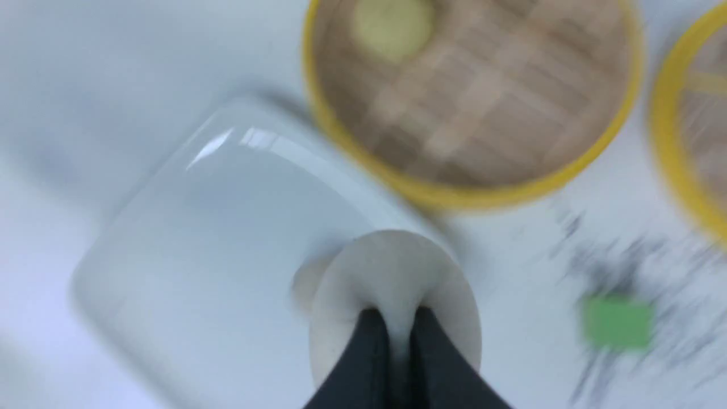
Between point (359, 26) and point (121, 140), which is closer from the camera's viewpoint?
point (359, 26)

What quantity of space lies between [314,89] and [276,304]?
0.548 feet

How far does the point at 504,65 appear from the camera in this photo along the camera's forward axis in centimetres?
38.0

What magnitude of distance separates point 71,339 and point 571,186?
41.9cm

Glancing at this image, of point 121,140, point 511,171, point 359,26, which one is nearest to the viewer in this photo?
point 511,171

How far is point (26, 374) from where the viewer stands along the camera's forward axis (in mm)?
433

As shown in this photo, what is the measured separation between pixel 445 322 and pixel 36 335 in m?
0.447

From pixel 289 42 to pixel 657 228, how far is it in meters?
0.324

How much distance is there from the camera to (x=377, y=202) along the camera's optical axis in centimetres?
38.7

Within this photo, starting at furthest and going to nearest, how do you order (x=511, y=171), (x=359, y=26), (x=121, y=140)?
(x=121, y=140), (x=359, y=26), (x=511, y=171)

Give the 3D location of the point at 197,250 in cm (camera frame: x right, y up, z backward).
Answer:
(-14.3, -3.0, -41.9)

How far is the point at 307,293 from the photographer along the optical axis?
0.389m

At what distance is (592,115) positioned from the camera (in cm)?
35.0

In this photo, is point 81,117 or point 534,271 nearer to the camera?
point 534,271

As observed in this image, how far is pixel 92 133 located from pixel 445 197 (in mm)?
320

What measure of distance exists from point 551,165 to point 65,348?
41.3cm

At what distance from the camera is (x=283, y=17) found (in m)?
0.446

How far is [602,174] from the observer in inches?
14.99

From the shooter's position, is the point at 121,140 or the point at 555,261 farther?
the point at 121,140

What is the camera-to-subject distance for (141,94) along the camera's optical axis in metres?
0.455

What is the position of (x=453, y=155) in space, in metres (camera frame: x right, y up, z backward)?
(0.057, 0.042, -0.373)

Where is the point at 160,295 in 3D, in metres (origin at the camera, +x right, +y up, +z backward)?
(-0.174, -0.066, -0.419)

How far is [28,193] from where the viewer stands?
17.99 inches
